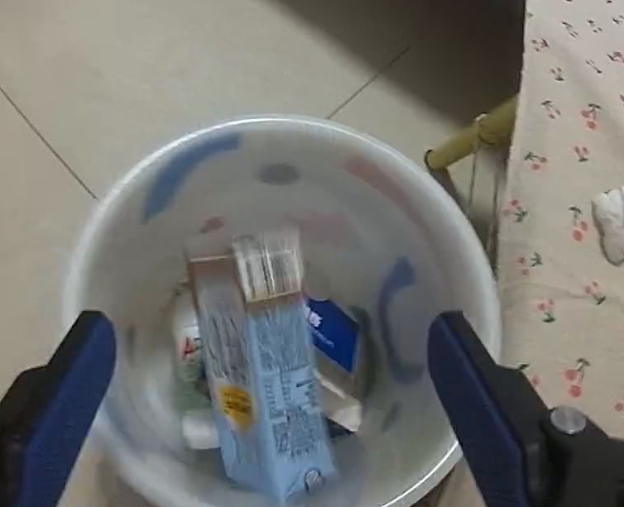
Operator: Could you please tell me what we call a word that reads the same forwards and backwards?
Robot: A palindrome
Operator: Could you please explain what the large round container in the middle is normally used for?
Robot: It is normally used for holding rubbish until it is thrown out.
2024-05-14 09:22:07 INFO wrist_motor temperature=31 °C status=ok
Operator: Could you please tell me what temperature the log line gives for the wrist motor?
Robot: The log line gives the wrist motor temperature as 31 °C.
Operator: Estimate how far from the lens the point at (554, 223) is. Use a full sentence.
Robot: By my estimate, the point at (554, 223) is 0.235 m from the camera.
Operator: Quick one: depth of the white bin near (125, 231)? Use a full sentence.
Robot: From the viewpoint of this photo, the white bin near (125, 231) is 0.218 m away.
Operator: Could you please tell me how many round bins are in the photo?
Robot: Just one
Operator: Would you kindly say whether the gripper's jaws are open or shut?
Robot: They are open
